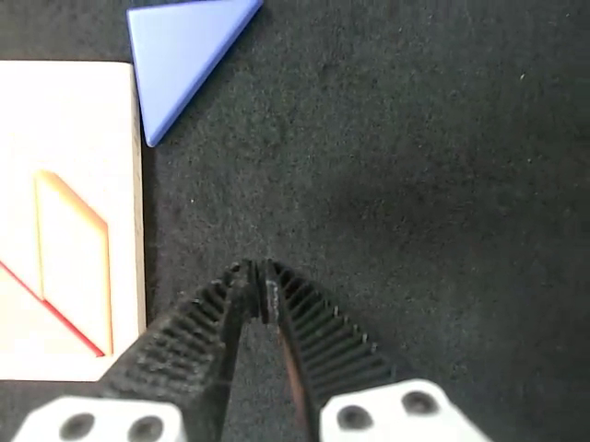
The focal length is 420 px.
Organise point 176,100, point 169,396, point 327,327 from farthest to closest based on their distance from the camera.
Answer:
1. point 176,100
2. point 327,327
3. point 169,396

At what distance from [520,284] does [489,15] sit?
0.104m

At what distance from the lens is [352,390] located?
0.082m

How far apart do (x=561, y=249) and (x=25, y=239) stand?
8.28 inches

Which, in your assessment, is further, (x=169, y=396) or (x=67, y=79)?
(x=67, y=79)

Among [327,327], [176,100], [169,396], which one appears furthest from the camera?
[176,100]

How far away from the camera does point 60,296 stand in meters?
0.166

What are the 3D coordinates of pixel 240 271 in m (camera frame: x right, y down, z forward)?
(-0.015, 0.017, 0.124)

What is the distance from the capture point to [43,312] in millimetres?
167

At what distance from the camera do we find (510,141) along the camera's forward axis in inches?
6.30

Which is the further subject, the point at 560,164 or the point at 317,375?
the point at 560,164

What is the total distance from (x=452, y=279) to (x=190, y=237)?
0.105 m

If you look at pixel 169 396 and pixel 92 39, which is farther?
pixel 92 39

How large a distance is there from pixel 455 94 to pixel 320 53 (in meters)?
0.053

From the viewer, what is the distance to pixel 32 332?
0.552 ft

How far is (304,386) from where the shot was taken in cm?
8.6

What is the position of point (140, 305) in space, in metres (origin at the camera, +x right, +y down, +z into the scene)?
(-0.059, 0.036, 0.168)

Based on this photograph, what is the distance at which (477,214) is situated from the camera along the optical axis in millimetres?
163

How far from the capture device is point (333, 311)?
10.7cm

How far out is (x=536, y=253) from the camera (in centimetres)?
16.5

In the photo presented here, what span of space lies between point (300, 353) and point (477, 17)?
13.8cm

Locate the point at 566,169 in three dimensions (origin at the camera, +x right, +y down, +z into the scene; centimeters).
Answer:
(10.6, -1.7, 16.1)
